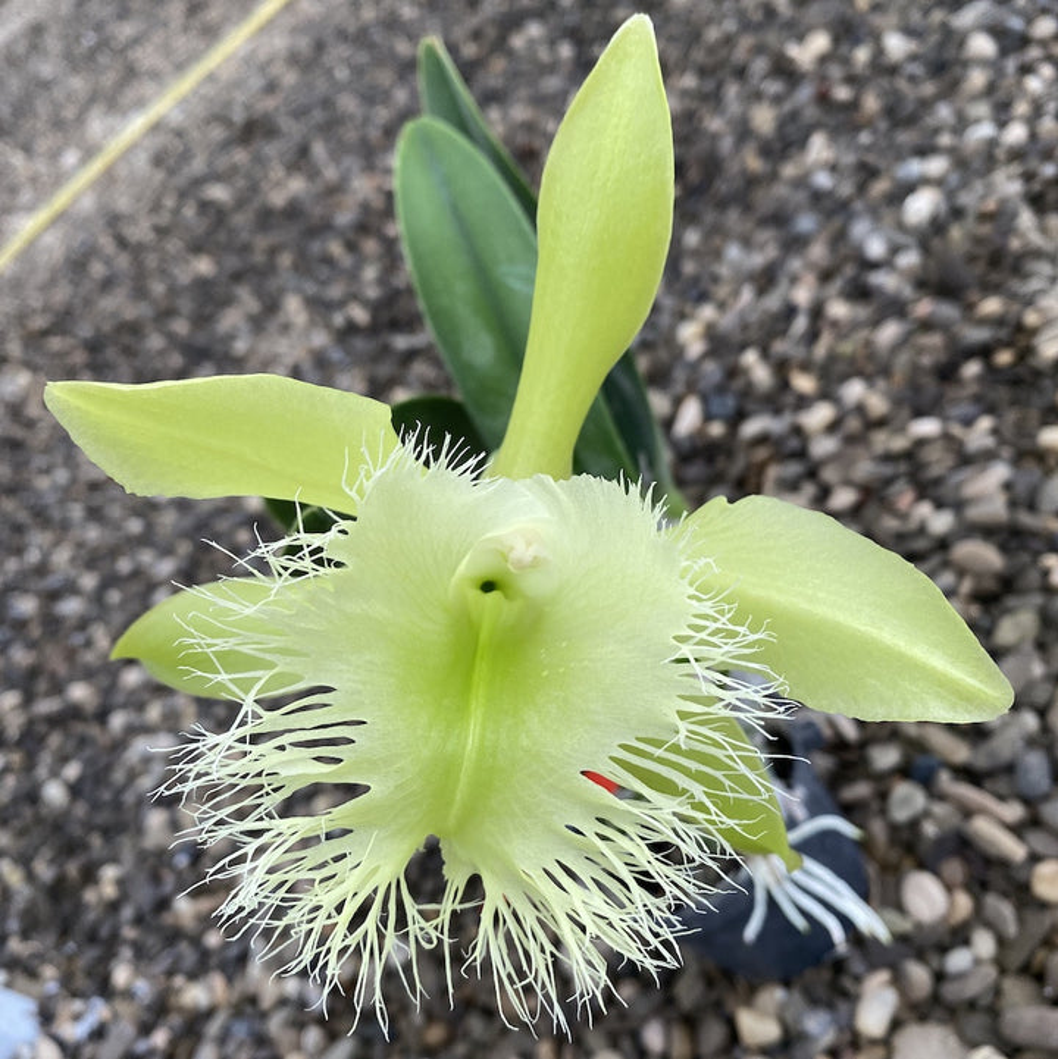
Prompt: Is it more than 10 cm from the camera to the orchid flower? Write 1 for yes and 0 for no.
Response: 1

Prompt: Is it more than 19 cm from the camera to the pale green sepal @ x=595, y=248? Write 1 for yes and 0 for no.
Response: 1

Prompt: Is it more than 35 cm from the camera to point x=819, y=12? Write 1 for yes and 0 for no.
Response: 1

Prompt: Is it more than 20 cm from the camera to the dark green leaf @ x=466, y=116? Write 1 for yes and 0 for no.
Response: 1

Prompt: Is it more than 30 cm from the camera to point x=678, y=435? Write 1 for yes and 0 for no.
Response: 1

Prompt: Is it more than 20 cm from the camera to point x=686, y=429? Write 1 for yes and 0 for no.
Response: 1

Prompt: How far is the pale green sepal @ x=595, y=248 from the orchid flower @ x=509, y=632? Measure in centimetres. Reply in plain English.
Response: From the pale green sepal @ x=595, y=248 to the orchid flower @ x=509, y=632 it is 6.6 cm.

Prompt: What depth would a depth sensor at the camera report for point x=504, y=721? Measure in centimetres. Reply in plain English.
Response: The z-distance from the camera to point x=504, y=721 is 22.9 cm.

